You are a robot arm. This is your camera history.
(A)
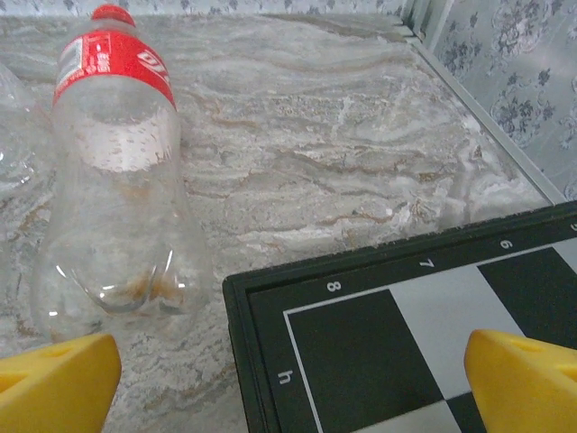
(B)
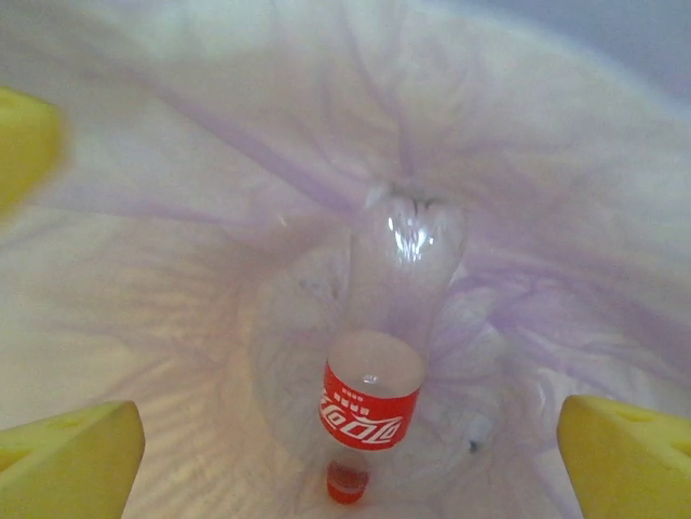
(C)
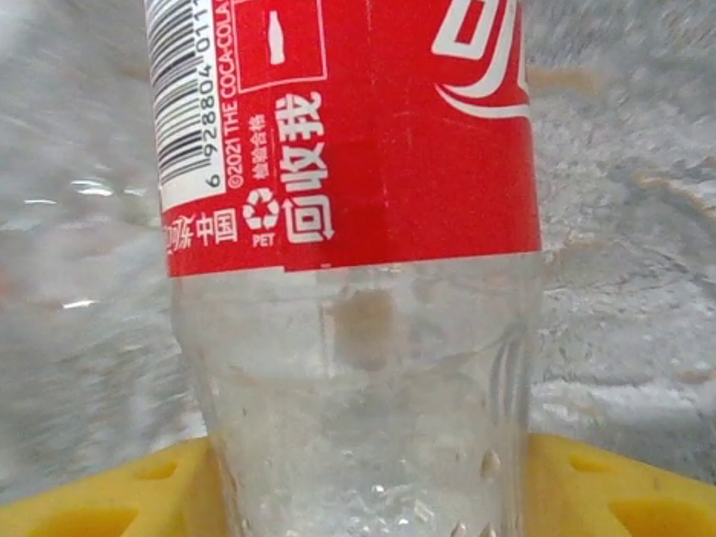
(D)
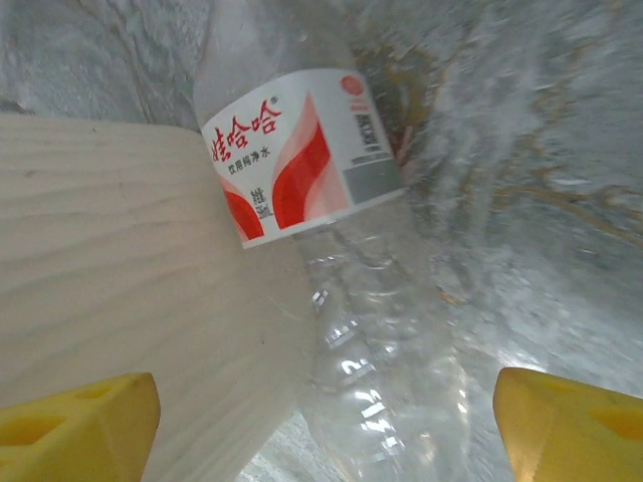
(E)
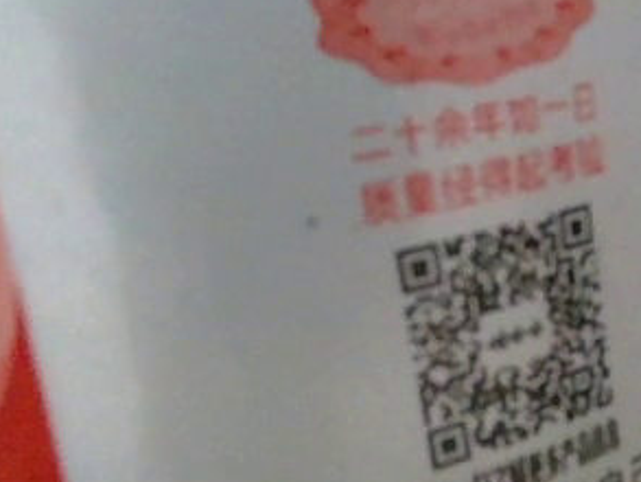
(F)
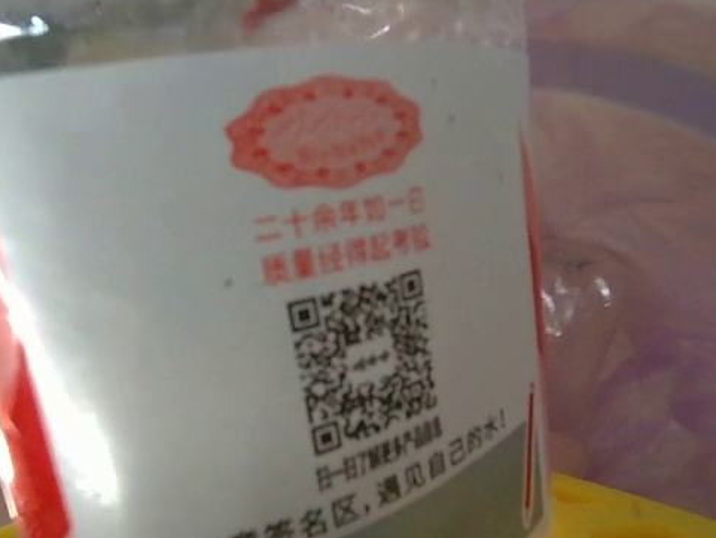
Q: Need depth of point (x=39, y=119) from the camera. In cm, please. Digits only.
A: 4.8
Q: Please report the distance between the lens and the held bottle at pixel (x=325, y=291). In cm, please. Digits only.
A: 5.4
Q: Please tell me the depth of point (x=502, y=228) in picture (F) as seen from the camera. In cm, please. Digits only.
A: 6.7
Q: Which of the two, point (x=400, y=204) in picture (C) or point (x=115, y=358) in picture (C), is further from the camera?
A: point (x=115, y=358) in picture (C)
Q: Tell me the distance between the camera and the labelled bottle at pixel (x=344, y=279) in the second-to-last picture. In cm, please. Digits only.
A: 4.9
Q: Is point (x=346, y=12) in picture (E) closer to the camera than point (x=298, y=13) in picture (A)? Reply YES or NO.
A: YES
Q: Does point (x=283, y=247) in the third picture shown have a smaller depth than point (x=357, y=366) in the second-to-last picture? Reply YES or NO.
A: NO
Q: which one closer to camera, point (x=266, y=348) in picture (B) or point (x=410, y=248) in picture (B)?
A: point (x=410, y=248) in picture (B)
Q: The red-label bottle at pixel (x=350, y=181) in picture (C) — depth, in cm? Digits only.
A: 7.1
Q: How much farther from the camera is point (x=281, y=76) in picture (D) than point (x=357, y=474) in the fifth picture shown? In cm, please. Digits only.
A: 7.7
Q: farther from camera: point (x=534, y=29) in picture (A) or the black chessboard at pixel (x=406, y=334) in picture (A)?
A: point (x=534, y=29) in picture (A)
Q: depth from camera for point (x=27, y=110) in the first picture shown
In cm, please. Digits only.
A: 24.1
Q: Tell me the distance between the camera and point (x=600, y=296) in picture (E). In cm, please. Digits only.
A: 5.3
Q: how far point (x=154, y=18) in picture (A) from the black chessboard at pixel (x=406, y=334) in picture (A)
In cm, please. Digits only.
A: 37.0
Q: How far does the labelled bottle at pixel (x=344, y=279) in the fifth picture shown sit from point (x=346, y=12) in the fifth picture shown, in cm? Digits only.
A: 1.5
